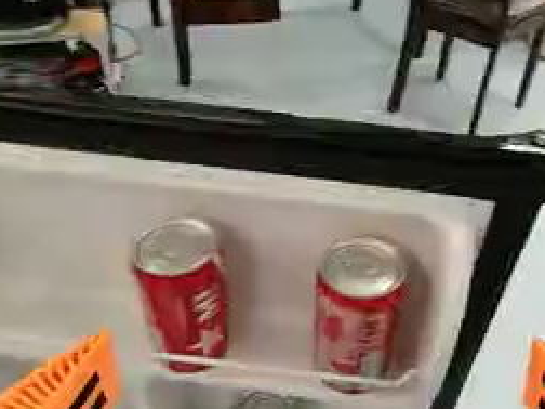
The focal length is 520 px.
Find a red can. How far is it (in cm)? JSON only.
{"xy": [180, 269], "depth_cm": 30.9}
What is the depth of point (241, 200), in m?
0.330
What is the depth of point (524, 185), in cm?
30.6
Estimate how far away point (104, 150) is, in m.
0.316
